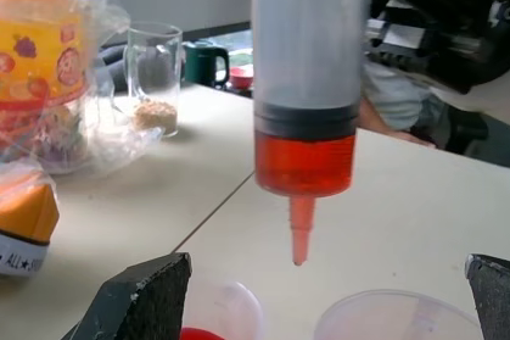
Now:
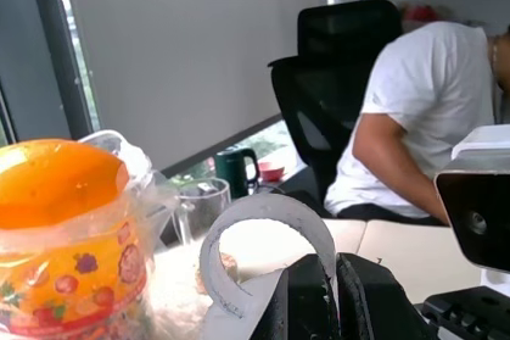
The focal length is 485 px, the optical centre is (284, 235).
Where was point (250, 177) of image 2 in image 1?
[218, 78]
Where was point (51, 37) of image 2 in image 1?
out of view
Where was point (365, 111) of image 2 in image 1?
hidden
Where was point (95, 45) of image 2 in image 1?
out of view
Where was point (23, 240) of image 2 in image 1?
out of view
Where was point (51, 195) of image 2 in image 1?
out of view
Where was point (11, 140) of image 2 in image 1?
out of view
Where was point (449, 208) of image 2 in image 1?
moved
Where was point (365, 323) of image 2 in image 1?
on the gripper
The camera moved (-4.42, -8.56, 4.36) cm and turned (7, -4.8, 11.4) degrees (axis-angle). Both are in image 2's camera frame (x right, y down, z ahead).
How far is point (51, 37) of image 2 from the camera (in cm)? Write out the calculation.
In image 1: out of view, so can't triangulate
Depth by eye ≈ 91.1 cm
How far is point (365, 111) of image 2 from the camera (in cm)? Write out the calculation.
In image 1: hidden, so can't triangulate
Depth by eye ≈ 101.3 cm
